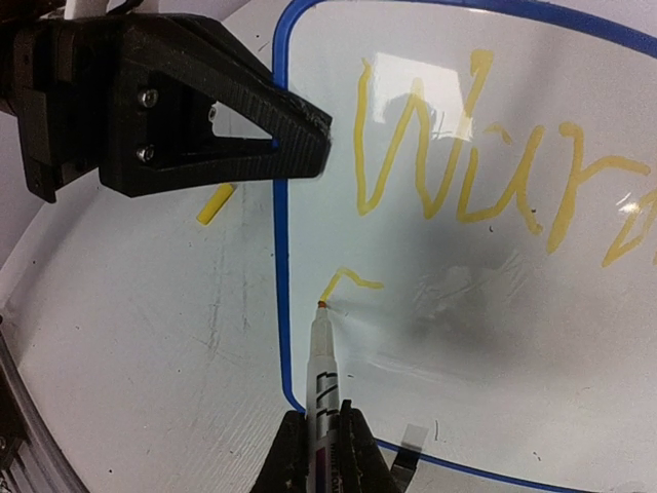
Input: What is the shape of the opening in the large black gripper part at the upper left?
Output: Roughly triangular.
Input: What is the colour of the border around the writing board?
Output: Blue.
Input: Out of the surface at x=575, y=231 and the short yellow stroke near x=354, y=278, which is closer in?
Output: the surface at x=575, y=231
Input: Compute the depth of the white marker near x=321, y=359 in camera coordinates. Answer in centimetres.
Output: about 9.8 cm
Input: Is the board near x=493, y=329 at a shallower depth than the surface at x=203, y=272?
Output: yes
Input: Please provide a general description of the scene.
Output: A gripper's black fingers hold a marker against a whiteboard with a coloured border. Large handwritten strokes run across the upper part of the board, and a short new stroke begins at the marker's tip. The board rests on a pale, scuffed surface.
